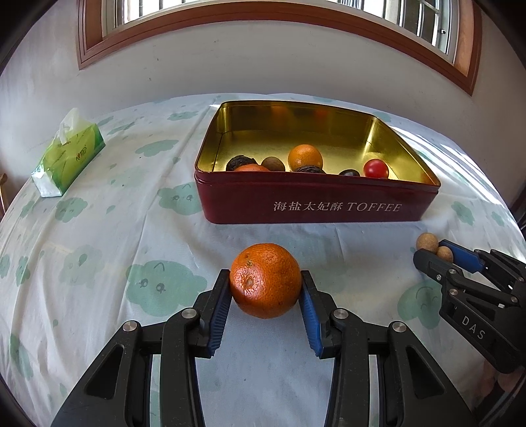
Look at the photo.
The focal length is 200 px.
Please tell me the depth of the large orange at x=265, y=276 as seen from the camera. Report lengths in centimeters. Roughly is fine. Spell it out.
ten centimetres
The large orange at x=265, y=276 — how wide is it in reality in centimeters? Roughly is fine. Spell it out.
four centimetres
